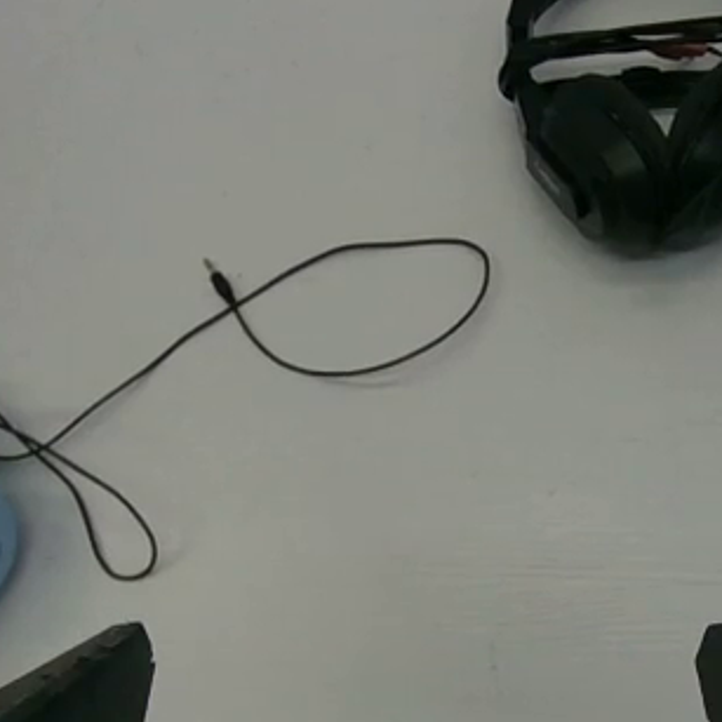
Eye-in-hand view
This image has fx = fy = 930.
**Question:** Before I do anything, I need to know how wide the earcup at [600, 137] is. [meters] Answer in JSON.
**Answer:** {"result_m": 0.047}

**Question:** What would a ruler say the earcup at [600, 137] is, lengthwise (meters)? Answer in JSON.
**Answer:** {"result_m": 0.091}

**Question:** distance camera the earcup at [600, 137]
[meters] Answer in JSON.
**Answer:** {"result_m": 0.429}

